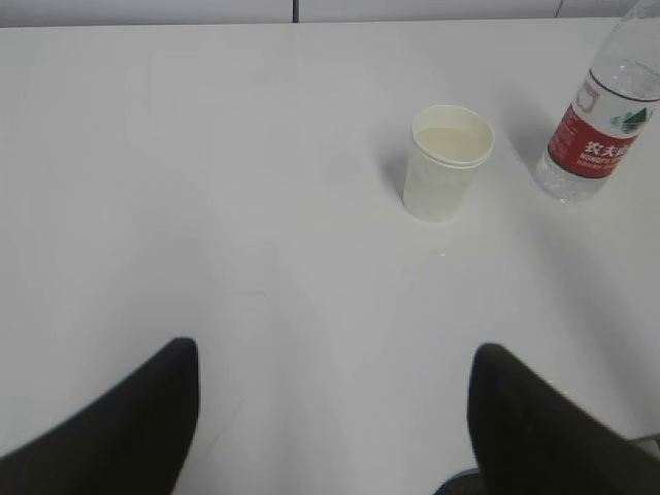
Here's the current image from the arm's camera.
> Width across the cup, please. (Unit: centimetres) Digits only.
5.9
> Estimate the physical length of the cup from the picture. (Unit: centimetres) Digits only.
10.5
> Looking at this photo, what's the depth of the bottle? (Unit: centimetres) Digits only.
40.5
